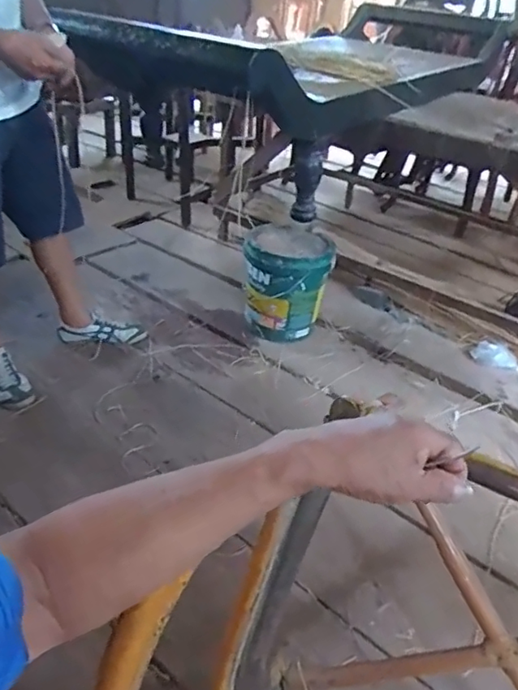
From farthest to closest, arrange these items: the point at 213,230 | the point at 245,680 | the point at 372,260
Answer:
the point at 213,230
the point at 372,260
the point at 245,680

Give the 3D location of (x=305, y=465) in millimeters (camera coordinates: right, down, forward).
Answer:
(33, 84, 376)

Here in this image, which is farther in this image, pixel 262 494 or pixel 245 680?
pixel 245 680

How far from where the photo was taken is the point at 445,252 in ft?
9.05

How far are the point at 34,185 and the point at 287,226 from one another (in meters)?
0.83

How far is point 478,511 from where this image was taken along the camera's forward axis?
118.3cm

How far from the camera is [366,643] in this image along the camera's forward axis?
1.10m

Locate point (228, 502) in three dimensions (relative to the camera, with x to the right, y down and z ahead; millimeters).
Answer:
(-21, 109, 371)

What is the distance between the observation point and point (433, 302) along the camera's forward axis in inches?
80.30

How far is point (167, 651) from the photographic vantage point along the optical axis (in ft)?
3.32

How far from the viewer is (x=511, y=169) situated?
1.68 meters

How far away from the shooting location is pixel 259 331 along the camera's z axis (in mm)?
1897

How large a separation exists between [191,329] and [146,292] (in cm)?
35.9

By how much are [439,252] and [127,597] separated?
2.71 meters

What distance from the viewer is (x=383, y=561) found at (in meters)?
1.28

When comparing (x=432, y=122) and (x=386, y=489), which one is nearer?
(x=386, y=489)

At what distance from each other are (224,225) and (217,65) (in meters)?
1.16

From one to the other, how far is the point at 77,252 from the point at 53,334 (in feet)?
1.84

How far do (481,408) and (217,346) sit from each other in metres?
0.88

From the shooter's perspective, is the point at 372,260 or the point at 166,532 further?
the point at 372,260

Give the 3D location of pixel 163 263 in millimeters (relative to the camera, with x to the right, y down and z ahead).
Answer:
(-429, -367, 2423)

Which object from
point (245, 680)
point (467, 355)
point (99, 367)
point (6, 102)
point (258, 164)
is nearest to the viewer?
point (245, 680)

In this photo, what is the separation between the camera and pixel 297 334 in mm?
1883
